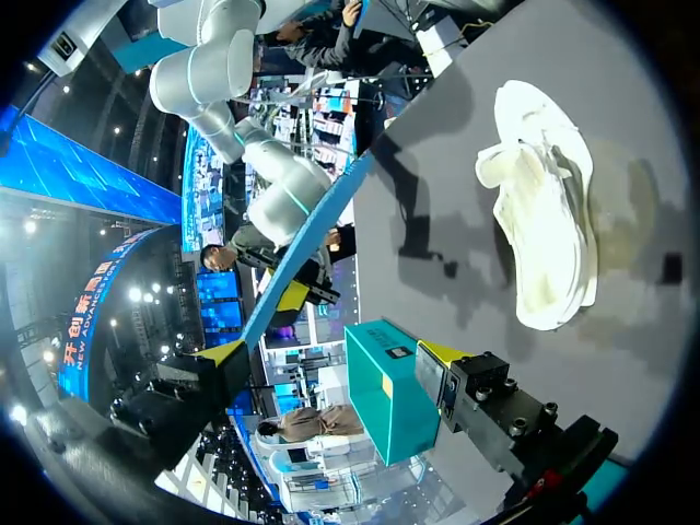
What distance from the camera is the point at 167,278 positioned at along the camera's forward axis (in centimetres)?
438.1

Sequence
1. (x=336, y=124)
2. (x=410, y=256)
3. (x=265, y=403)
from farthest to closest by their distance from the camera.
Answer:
(x=265, y=403) > (x=336, y=124) > (x=410, y=256)

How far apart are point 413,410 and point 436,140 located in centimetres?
57.8

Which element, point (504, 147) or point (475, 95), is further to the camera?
point (475, 95)

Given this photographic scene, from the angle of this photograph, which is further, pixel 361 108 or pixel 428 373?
pixel 361 108

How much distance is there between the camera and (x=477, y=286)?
0.355m

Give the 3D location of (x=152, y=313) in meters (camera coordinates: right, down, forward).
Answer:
(-4.160, 1.124, 3.698)

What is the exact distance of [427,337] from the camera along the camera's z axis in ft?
1.693

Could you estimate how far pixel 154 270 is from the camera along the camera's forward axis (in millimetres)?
3901

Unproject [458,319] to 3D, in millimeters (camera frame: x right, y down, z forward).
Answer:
(227, 114, 405)

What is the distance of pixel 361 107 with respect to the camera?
7.919 feet

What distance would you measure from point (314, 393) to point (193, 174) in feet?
17.646

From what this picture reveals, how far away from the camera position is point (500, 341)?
0.977 ft

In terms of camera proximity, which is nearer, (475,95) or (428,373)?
(428,373)

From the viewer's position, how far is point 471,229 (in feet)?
1.172

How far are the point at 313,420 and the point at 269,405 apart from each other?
4511 millimetres

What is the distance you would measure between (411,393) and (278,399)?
606.5cm

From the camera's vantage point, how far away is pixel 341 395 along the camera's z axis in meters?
4.145

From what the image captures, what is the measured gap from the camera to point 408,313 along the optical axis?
0.607m

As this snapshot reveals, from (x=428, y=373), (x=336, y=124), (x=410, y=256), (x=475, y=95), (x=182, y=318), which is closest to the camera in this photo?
(x=428, y=373)

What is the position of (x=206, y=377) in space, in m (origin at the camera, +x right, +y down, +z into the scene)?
(-0.045, 0.038, 0.059)

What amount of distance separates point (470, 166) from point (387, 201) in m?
0.351

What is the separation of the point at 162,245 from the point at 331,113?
468.1 centimetres
